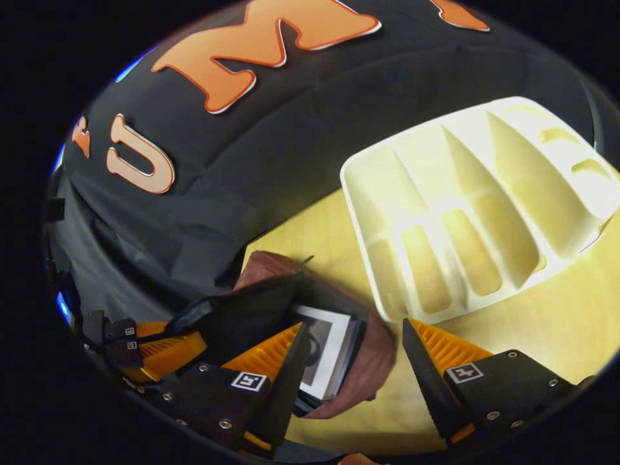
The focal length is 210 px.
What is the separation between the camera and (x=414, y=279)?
282 mm

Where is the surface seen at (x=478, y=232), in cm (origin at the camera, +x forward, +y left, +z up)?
(24.3, -25.2, 0.2)

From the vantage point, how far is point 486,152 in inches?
7.92

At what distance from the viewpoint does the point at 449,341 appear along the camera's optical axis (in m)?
0.082

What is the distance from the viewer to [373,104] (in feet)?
1.024

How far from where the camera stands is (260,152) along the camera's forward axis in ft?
1.326

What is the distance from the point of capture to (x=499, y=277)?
196 millimetres

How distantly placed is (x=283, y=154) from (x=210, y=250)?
19.99 inches

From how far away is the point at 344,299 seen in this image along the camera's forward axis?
0.935 ft

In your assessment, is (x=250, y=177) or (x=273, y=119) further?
(x=250, y=177)

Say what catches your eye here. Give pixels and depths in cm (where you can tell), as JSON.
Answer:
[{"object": "cream bookshelf", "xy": [475, 219], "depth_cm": 25.1}, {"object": "white book", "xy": [327, 349]}]

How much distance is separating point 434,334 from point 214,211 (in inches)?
23.99

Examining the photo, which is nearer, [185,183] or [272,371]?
[272,371]

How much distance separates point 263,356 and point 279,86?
39.9 cm

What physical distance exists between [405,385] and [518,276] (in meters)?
0.240

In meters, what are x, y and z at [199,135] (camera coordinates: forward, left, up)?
(0.344, 0.238, 0.223)

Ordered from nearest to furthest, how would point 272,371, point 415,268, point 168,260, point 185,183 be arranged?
point 272,371, point 415,268, point 185,183, point 168,260

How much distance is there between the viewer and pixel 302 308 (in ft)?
1.009
